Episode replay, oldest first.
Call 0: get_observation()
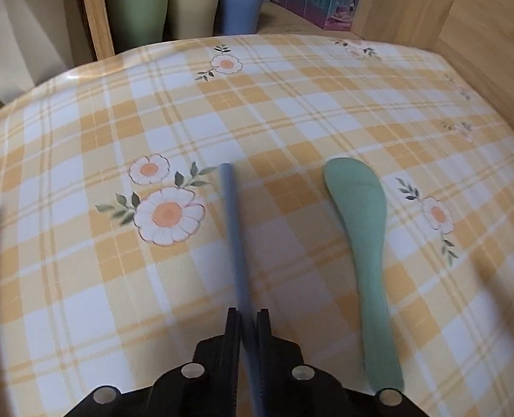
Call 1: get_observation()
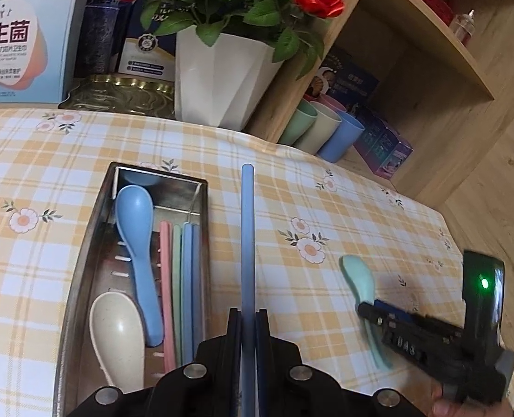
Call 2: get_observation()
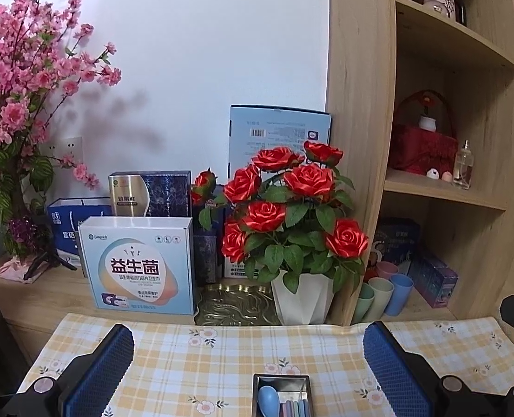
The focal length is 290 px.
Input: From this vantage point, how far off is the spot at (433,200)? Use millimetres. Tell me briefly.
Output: I'd say 858mm.
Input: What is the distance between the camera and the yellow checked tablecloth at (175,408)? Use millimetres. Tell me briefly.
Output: Roughly 370mm.
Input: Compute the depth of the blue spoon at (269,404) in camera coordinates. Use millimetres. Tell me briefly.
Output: Close to 385mm.
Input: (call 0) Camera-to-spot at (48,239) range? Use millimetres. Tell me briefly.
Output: About 135mm from the camera.
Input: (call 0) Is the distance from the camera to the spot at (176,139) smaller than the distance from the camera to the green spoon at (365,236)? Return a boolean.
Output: False
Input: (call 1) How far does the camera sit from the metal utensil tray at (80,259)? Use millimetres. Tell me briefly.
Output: Somewhere near 162mm.
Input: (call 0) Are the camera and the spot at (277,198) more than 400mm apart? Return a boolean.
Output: False
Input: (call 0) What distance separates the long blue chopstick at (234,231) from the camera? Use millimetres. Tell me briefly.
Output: Roughly 150mm.
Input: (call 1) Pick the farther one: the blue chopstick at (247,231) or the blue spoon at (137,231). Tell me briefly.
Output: The blue spoon lies farther out.
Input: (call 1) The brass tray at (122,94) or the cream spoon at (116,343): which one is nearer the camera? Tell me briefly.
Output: the cream spoon
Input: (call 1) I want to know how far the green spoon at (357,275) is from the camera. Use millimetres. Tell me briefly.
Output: Maybe 312mm.
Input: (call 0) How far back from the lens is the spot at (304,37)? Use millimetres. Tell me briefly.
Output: Its depth is about 323mm.
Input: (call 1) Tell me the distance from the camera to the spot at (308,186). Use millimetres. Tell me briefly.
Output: Depth: 431mm.
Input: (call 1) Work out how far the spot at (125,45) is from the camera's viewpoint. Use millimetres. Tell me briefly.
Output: Somewhere near 493mm.
